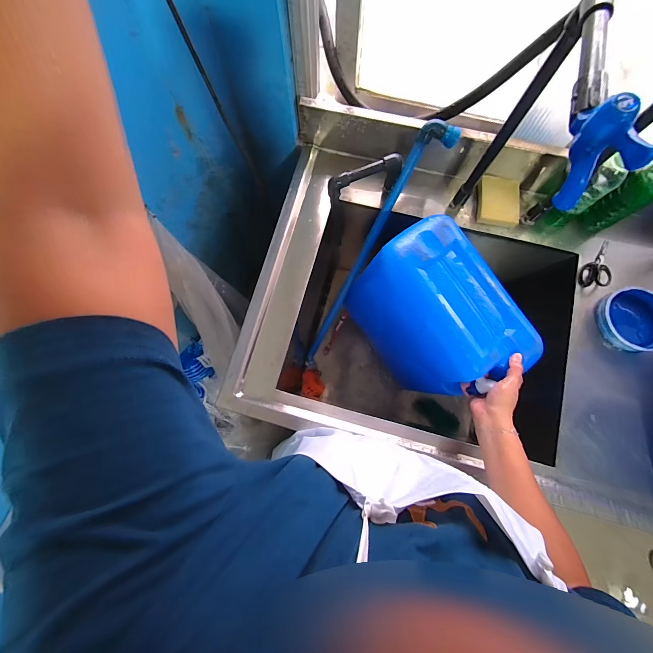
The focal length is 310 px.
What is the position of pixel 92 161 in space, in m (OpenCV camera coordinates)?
(-0.117, -0.083, 0.154)

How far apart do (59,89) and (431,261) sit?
0.49m

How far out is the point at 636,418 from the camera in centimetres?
56.4

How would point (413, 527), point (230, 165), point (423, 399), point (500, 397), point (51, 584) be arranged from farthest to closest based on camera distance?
point (423, 399), point (230, 165), point (500, 397), point (413, 527), point (51, 584)

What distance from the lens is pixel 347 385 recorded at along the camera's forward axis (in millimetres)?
935

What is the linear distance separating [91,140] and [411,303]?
18.89 inches

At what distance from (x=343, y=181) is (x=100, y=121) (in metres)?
0.49

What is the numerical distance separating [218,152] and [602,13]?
2.112ft

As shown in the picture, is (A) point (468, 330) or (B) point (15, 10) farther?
(A) point (468, 330)

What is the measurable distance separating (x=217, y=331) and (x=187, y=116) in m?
0.40

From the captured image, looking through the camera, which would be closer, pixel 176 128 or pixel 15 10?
pixel 15 10

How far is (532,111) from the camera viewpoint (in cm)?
55.6

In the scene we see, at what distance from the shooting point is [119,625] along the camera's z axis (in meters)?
0.12

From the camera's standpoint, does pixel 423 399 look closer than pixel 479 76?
No

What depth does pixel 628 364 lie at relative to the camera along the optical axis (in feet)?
1.91

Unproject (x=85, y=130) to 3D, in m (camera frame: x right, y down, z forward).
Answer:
(-0.117, -0.096, 0.151)

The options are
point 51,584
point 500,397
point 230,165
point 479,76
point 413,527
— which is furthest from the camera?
point 230,165

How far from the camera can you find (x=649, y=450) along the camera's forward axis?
0.55m

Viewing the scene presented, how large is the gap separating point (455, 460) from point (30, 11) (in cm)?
67.1

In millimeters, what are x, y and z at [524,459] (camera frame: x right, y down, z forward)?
(289, 194, 452)

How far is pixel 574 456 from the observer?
0.55 m

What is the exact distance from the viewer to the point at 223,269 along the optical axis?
0.85 m

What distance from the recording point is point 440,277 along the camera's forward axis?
20.67 inches
